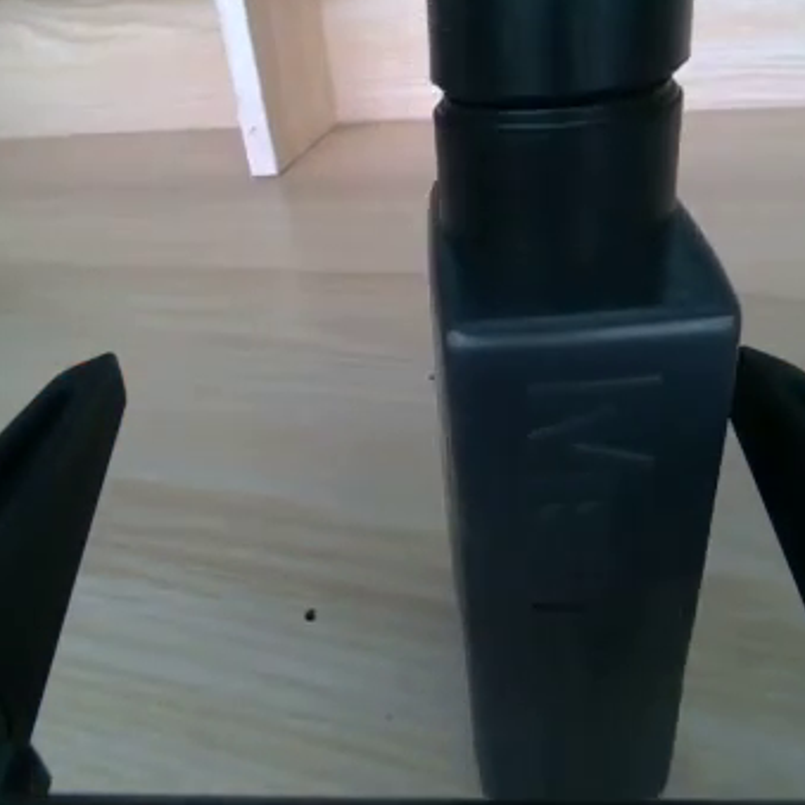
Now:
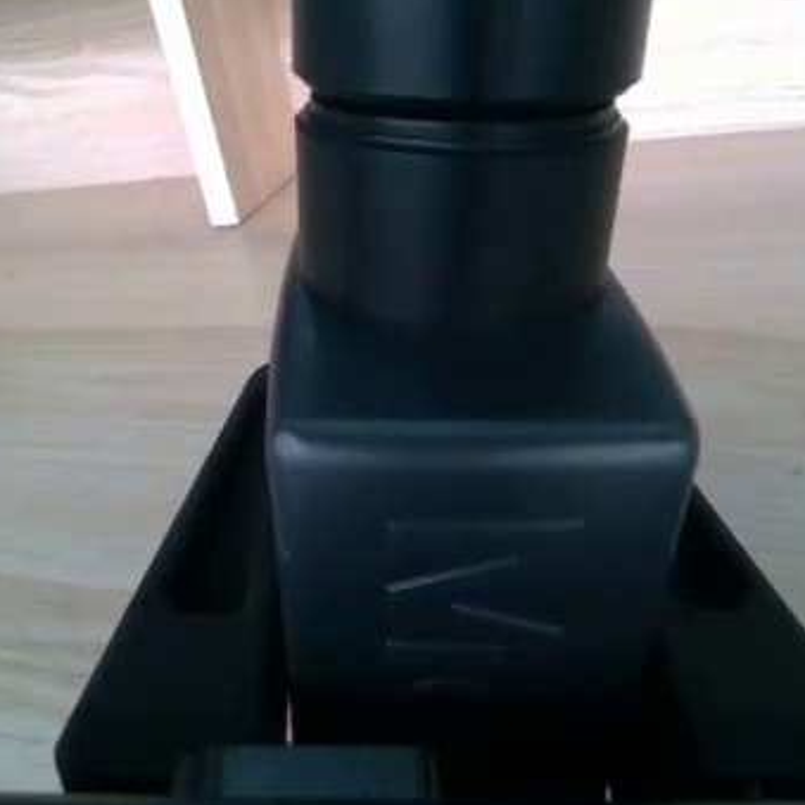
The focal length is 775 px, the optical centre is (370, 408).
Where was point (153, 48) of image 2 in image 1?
[196, 2]
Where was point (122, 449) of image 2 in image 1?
[188, 372]
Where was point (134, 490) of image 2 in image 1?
[203, 406]
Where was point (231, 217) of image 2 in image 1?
[271, 167]
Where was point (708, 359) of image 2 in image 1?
hidden
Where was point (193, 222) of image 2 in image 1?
[233, 171]
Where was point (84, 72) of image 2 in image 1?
[128, 21]
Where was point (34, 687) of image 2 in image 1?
[132, 561]
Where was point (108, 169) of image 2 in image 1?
[146, 117]
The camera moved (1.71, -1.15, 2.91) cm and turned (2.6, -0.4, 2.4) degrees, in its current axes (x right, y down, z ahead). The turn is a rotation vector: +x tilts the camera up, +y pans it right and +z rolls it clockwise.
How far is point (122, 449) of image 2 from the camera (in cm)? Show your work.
In image 1: (188, 372)
Lens distortion: small
Corrected for the turn = (188, 372) rotated by (-2.6, 0.4, -2.4) degrees = (193, 415)
Shift in x = 193 − 122 = 71 px
Pixels from centre = 193 − 370 = -177 px
Depth = (focal length × move right − pixels from centre × move ahead) / shift = (775 × 1.71 − (-177) × 2.91) / 71 = (1325.25 − (-515.07)) / 71 = 1840.32 / 71 = 25.9 cm
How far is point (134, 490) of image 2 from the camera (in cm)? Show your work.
In image 1: (203, 406)
Lens distortion: small
Corrected for the turn = (203, 406) rotated by (-2.6, 0.4, -2.4) degrees = (209, 448)
Shift in x = 209 − 134 = 75 px
Pixels from centre = 209 − 370 = -161 px
Depth = (focal length × move right − pixels from centre × move ahead) / shift = (775 × 1.71 − (-161) × 2.91) / 75 = (1325.25 − (-468.51)) / 75 = 1793.76 / 75 = 23.9 cm
